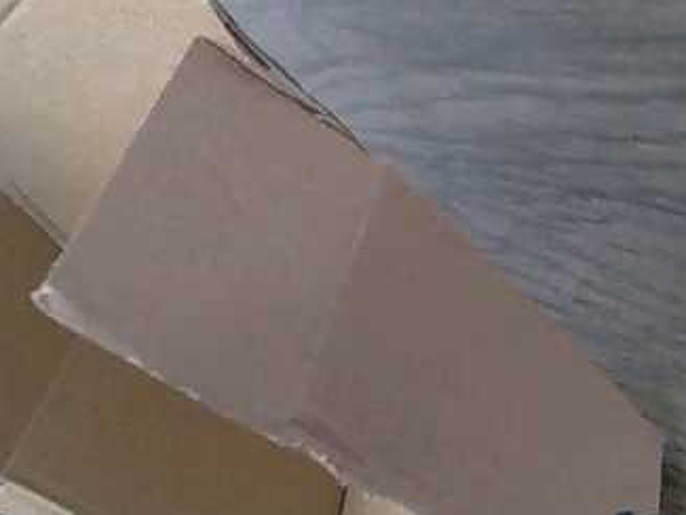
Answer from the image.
Question: How far is it from point column 201, row 511 over to point column 642, row 83? (in m)
Answer: 0.174 m.

Question: Assess if point column 657, row 9 is at a larger distance from the camera than point column 682, row 416. Return a boolean.
Answer: True

Question: Estimate the true distance between point column 682, row 416 and point column 357, row 429. (in m)
Answer: 0.117 m.

Question: Of the two, point column 201, row 511 and point column 357, row 429, which is closest to the camera?
Answer: Point column 357, row 429.

Question: Determine whether point column 91, row 501 is positioned at a distance of less than 0.1 m from the camera. Return a boolean.
Answer: False

Question: Need depth of point column 642, row 83 from the camera. (in m)
Answer: 0.244 m.

Question: Is distance camera to point column 41, row 207 smaller than 0.15 m? Return a boolean.
Answer: False

